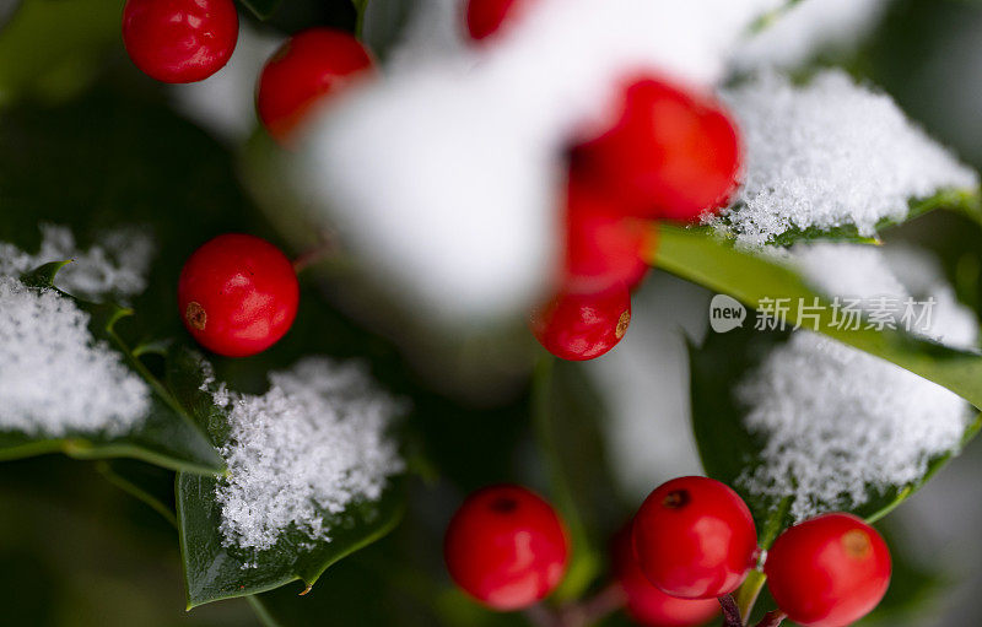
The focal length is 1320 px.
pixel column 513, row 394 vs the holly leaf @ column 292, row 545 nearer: holly leaf @ column 292, row 545
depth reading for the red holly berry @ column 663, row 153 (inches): 2.9
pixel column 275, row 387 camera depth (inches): 3.7
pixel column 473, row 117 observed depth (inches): 3.1
